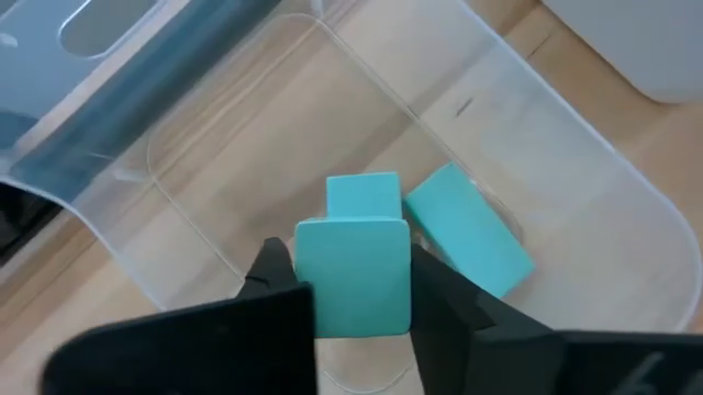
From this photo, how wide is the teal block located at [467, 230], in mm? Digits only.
28
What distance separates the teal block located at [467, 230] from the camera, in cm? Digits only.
15.2
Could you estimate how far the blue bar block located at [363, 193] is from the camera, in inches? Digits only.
5.6
